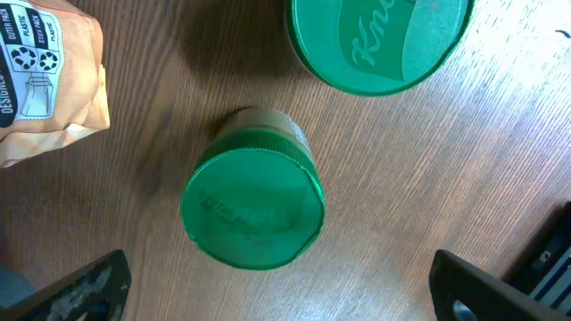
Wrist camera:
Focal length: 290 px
[request] To have my jaws aim straight at the snack bag located at x=54, y=111, which way in my camera view: up or down?
[reply] Up
[request] how far left or right do the fingers have to go to be in line with the snack bag located at x=54, y=111
[reply] Left 12.2 centimetres
[request] Quick check: fingertips to the green-lidded jar located at x=252, y=206, along the approach axis, how far?
[reply] 3.9 centimetres
[request] Need the left-right offset of the green-lidded jar located at x=252, y=206 wrt the fingertips.
[reply] Left 1.4 centimetres
[request] how far in front of the tool tip is the snack bag located at x=54, y=111, along the approach
[reply] 7.7 centimetres
